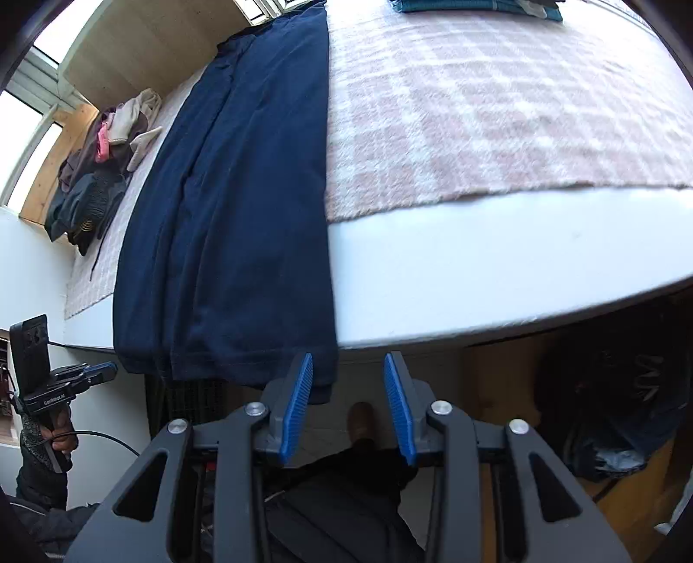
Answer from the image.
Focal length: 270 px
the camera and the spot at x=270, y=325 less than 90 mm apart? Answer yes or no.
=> no
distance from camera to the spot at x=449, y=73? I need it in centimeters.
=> The depth is 14.0 cm.
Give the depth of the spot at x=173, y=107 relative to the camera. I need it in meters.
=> I'd say 0.343 m.
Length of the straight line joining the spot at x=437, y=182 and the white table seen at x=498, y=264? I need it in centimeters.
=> approx 4.8 cm
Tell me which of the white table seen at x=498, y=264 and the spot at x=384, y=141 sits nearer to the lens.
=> The white table seen at x=498, y=264, by the look of it.
